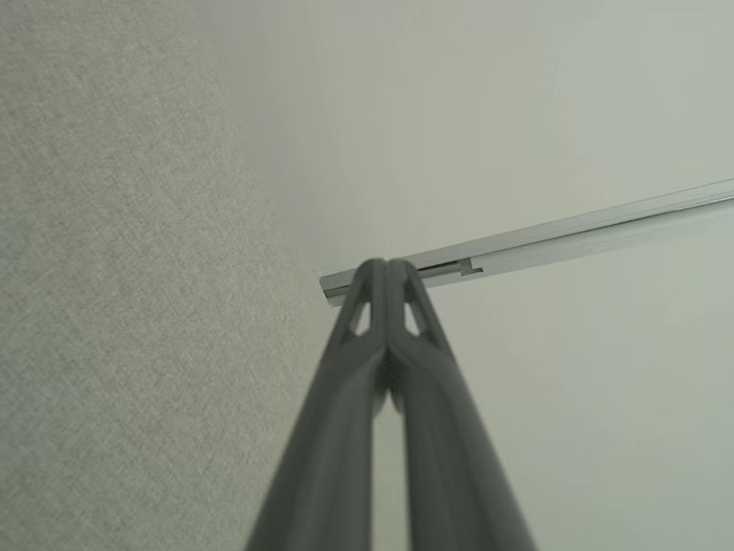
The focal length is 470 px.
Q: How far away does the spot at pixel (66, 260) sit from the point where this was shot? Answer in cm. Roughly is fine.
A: Approximately 19 cm.
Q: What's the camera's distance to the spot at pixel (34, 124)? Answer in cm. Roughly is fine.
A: 19 cm.
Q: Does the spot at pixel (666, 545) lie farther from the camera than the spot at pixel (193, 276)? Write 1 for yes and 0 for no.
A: 1
